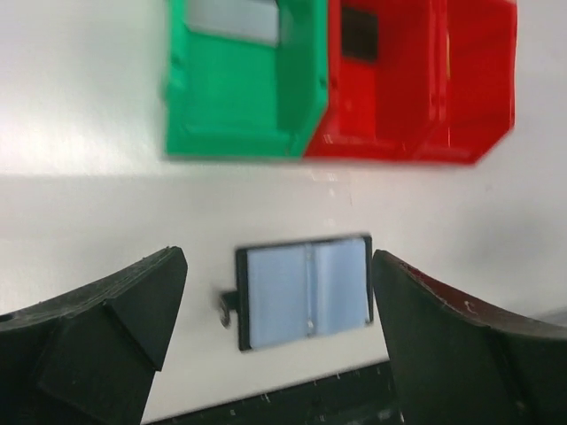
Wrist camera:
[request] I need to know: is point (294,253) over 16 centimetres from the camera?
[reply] yes
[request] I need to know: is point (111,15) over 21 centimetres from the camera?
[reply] yes
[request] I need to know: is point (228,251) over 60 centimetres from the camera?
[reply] no
